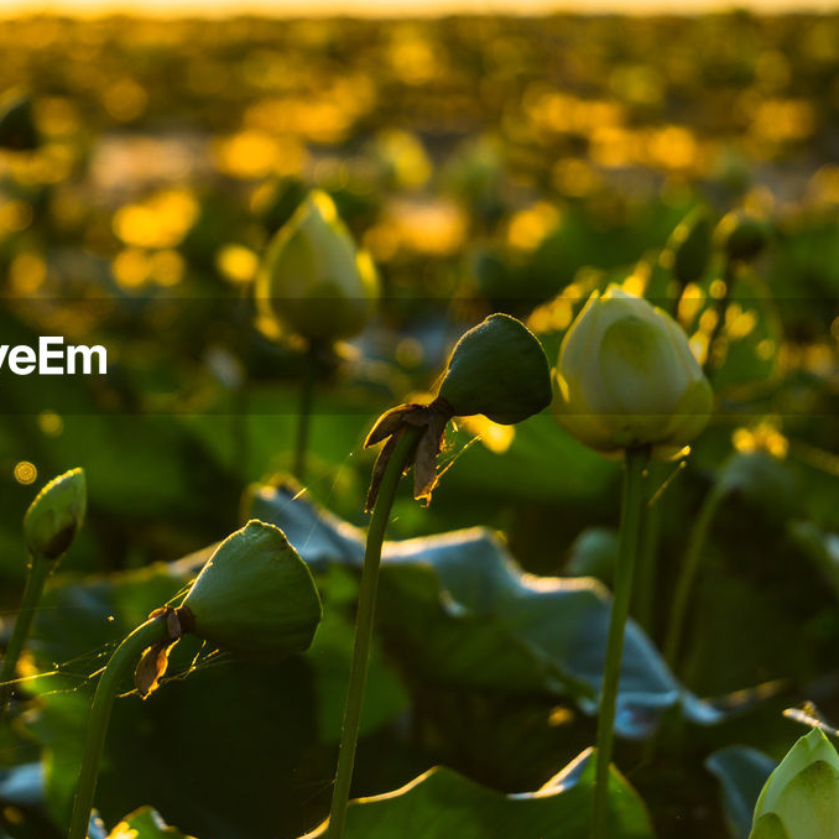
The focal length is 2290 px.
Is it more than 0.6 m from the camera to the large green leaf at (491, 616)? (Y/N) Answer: Y
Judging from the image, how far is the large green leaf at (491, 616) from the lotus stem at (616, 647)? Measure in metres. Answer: 0.2 m
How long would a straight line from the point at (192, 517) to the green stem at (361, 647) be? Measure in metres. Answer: 0.8 m
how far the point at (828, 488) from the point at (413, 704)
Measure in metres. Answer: 0.5 m
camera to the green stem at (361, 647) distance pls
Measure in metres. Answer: 1.1 m
